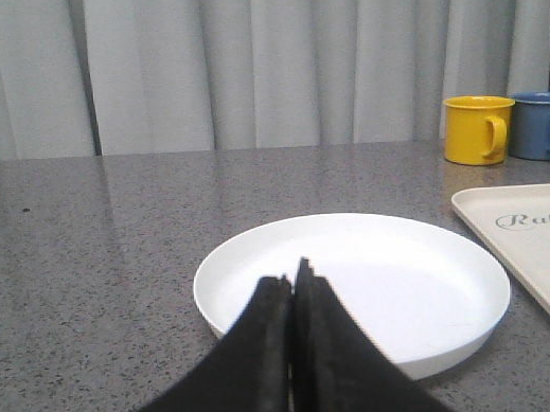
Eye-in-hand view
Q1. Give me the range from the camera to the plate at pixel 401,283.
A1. ~33.8 centimetres.

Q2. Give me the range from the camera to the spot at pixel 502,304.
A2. ~27.3 centimetres.

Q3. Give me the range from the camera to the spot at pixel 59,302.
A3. ~34.4 centimetres.

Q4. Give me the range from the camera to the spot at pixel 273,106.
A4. ~70.1 centimetres.

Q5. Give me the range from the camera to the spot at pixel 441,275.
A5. ~34.1 centimetres.

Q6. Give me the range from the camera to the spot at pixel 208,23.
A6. ~67.7 centimetres.

